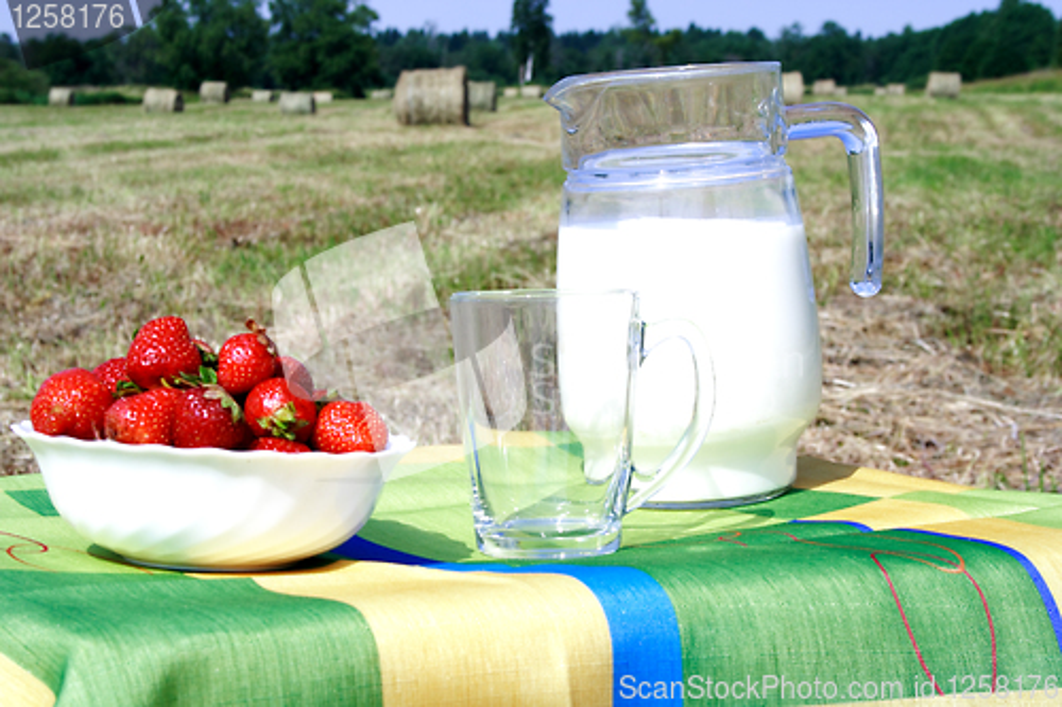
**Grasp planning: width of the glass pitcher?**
17.6 centimetres

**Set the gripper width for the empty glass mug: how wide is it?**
11.9 centimetres

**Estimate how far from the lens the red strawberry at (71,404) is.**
70.7 centimetres

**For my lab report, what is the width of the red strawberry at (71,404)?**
3.8 centimetres

